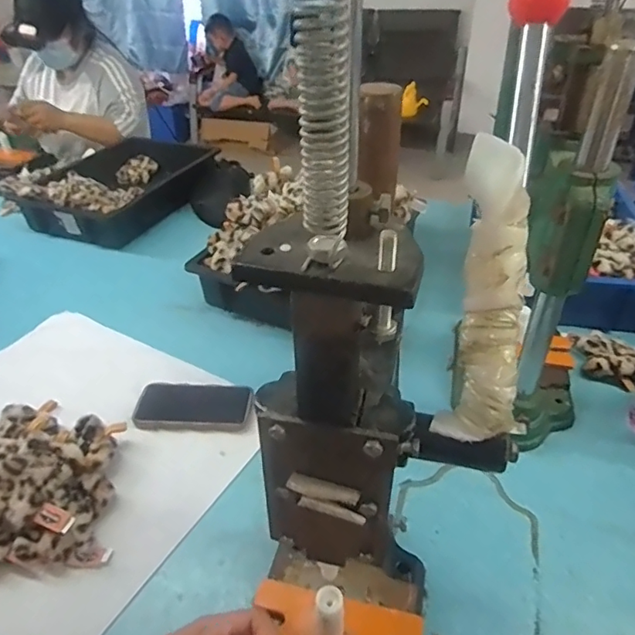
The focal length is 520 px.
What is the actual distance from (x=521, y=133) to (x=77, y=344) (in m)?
0.795

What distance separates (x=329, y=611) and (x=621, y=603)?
0.328 m

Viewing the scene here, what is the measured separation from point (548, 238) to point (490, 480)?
322 millimetres

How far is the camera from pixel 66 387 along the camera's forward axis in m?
0.821

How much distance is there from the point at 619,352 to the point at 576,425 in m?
0.168

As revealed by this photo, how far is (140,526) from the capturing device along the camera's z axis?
2.049 ft

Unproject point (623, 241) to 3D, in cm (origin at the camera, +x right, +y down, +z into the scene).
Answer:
(51.7, -12.9, 87.3)

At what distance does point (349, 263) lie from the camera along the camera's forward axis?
0.238 metres

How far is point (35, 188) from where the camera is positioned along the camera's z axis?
1.191 meters

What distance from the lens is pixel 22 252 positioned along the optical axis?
1.205 metres

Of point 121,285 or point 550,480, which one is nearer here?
point 550,480

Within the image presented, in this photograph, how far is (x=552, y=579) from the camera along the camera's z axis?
56.3 centimetres

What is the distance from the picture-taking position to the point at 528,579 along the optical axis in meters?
0.564

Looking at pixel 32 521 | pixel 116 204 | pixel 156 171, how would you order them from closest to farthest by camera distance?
pixel 32 521 → pixel 116 204 → pixel 156 171

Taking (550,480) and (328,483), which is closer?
(328,483)

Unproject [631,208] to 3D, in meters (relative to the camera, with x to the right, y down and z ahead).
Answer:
(0.646, -0.225, 1.060)

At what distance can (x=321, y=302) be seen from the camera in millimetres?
236

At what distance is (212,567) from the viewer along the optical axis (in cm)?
58.2

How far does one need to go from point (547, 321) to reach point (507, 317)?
0.332m

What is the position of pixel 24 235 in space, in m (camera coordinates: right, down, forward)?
(-0.720, -0.202, 1.266)

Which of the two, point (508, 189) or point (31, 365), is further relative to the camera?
point (31, 365)

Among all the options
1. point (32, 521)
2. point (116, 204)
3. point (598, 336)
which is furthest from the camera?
point (116, 204)

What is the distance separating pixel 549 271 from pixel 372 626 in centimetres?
39.2
